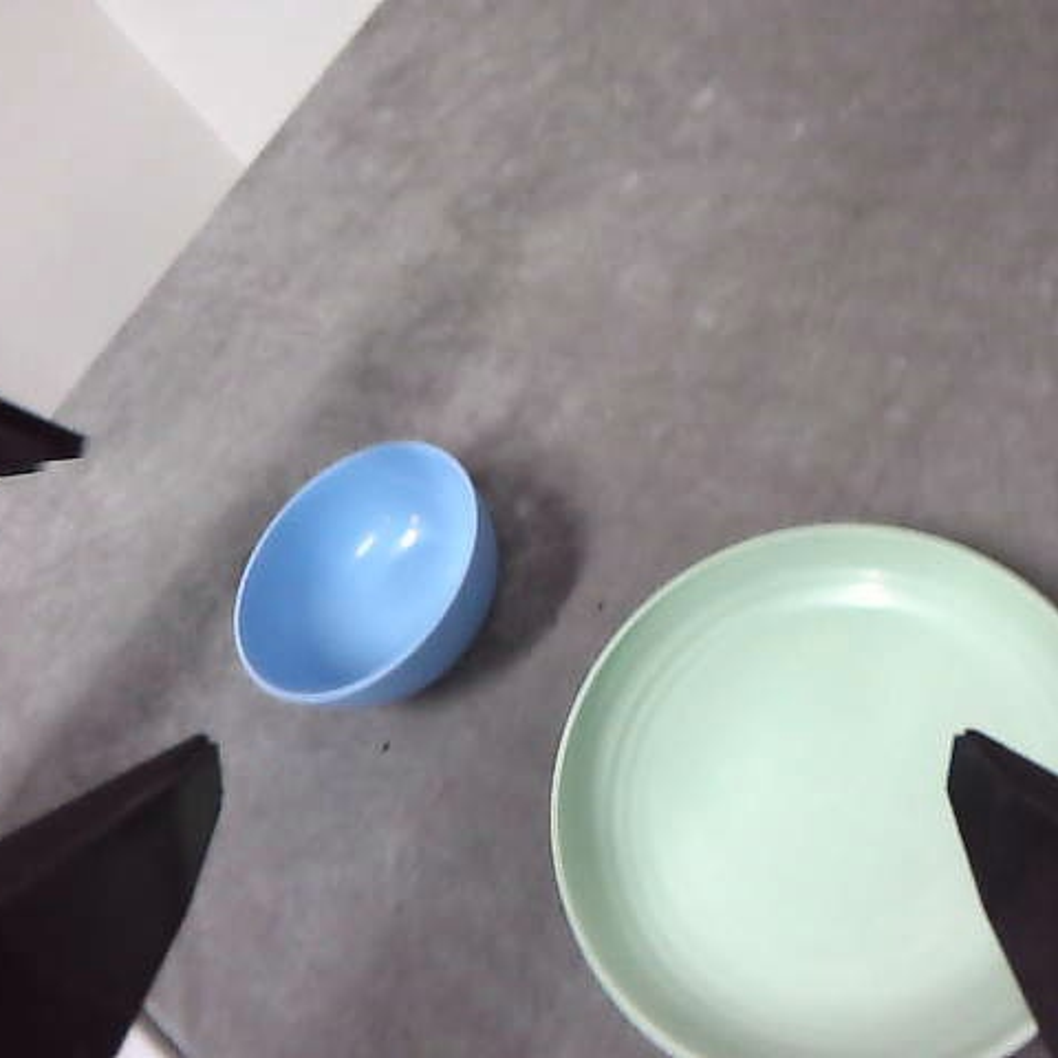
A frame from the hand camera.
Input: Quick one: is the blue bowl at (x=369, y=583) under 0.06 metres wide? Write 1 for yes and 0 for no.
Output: 0
